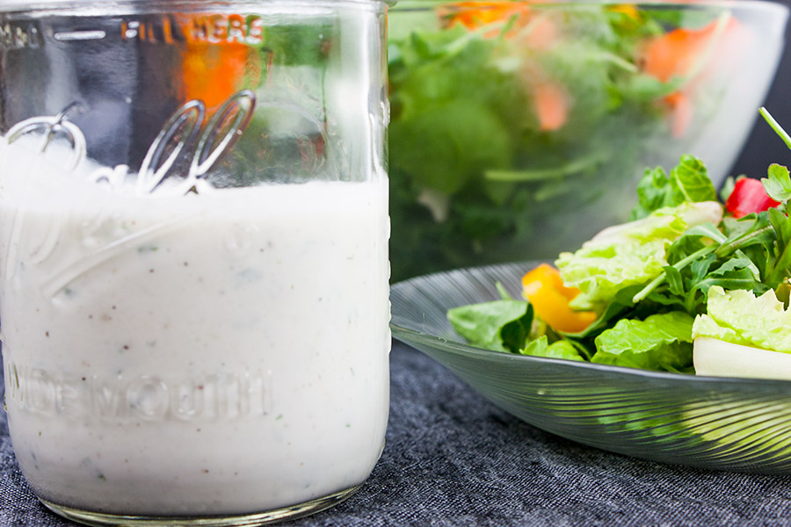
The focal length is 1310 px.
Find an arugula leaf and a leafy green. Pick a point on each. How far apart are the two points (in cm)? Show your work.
Arugula leaf: at (649, 342), depth ≈ 39.3 cm
Leafy green: at (629, 253), depth ≈ 43.0 cm
Offset in the image plane ≈ 2.7 cm
Depth offset = 43.0 - 39.3 = 3.7 cm
Distance = √(offset in the image plane² + depth offset²) = √(2.7² + 3.7²) = 4.6 cm
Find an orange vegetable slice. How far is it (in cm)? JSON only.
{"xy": [692, 61], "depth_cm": 50.8}
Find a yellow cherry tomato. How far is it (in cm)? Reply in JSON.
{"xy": [555, 299], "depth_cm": 44.6}
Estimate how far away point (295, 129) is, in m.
0.342
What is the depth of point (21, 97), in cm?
34.2
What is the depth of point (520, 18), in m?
0.490
